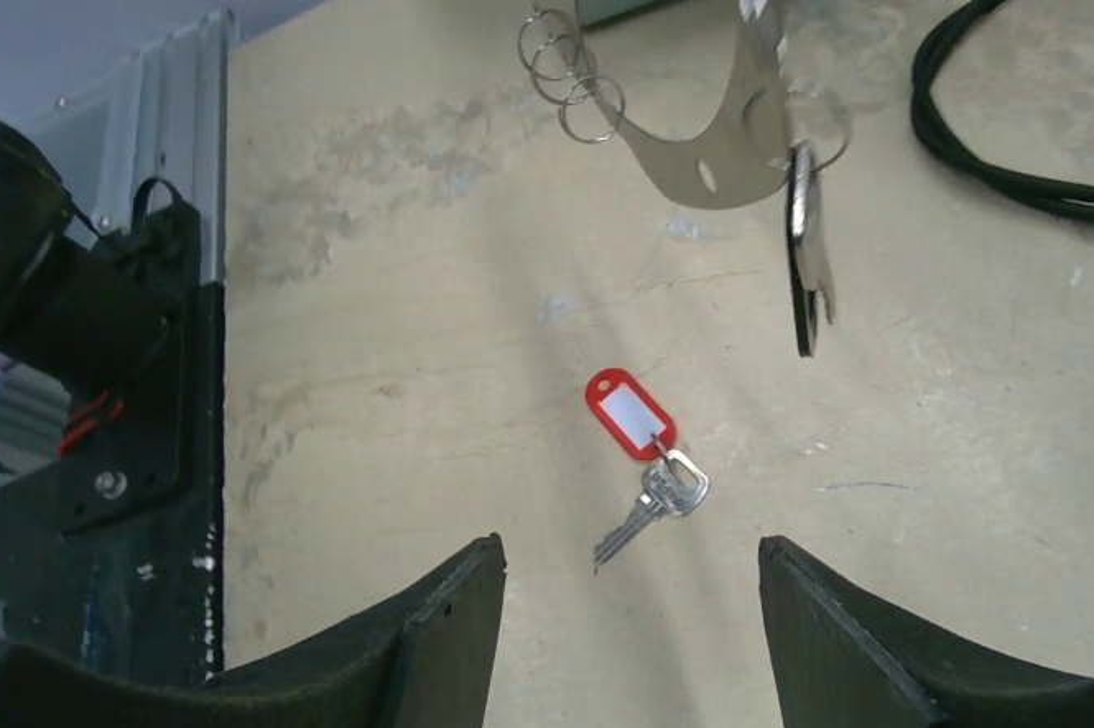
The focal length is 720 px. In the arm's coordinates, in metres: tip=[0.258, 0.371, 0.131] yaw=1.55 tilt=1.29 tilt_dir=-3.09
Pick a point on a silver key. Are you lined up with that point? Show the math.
Silver key: at (668, 497)
Going straight down, the gripper lands at: (721, 624)
Error right in the picture: about -0.017 m
Error up in the picture: about 0.049 m
Picture right, in the arm's axes = (cos(yaw), sin(yaw)) = (cos(1.55), sin(1.55)) = (0.021, 1.000)
Picture up, in the arm's axes = (-sin(yaw), cos(yaw)) = (-1.000, 0.021)
Move = error right * picture right + error up * picture up = -0.017 * (0.021, 1.000) + 0.049 * (-1.000, 0.021) = (-0.049, -0.016) m
Goal = tip + move = (0.258, 0.371) + (-0.049, -0.016) = (0.209, 0.355) m
Length of the move = sqrt((-0.049)^2 + (-0.016)^2) = 0.052 m
Lined up (within 0.02 m)? 0.052 >= 0.02, so no
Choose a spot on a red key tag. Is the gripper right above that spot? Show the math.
Red key tag: at (624, 406)
Going straight down, the gripper lands at: (721, 624)
Error right in the picture: about -0.034 m
Error up in the picture: about 0.088 m
Picture right, in the arm's axes = (cos(yaw), sin(yaw)) = (cos(1.55), sin(1.55)) = (0.021, 1.000)
Picture up, in the arm's axes = (-sin(yaw), cos(yaw)) = (-1.000, 0.021)
Move = error right * picture right + error up * picture up = -0.034 * (0.021, 1.000) + 0.088 * (-1.000, 0.021) = (-0.089, -0.032) m
Goal = tip + move = (0.258, 0.371) + (-0.089, -0.032) = (0.169, 0.339) m
Length of the move = sqrt((-0.089)^2 + (-0.032)^2) = 0.095 m
Lined up (within 0.02 m)? 0.095 >= 0.02, so no
